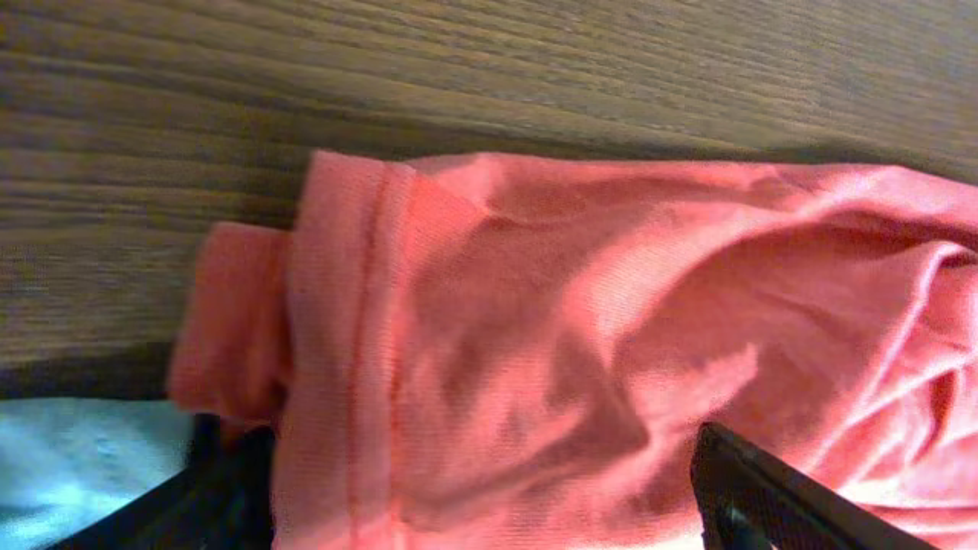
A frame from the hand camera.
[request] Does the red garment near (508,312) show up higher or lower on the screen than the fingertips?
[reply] Higher.
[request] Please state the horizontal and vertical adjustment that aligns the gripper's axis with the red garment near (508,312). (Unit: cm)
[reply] Right by 0.5 centimeters / up by 1.6 centimeters.
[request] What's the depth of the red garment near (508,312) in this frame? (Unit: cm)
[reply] 11.0 centimeters.
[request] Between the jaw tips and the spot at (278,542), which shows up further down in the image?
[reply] The spot at (278,542).
